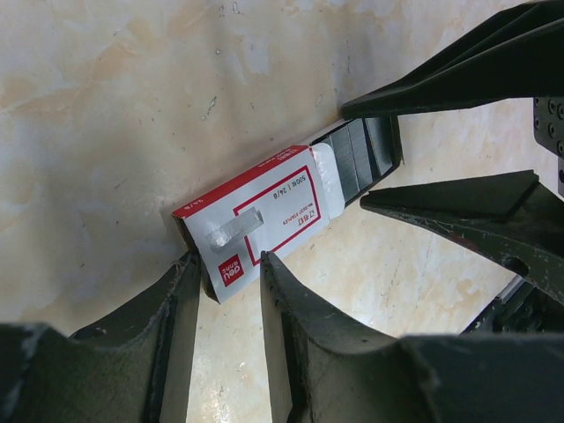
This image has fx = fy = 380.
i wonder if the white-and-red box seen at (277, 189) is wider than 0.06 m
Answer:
no
